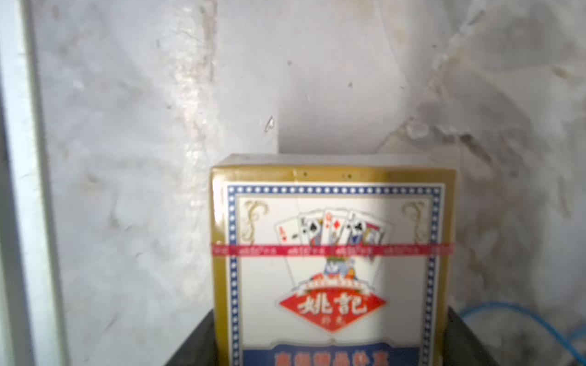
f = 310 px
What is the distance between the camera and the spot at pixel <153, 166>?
roughly 0.123m
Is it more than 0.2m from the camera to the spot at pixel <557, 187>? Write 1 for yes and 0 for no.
0
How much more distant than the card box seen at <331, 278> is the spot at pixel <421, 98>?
roughly 0.032m
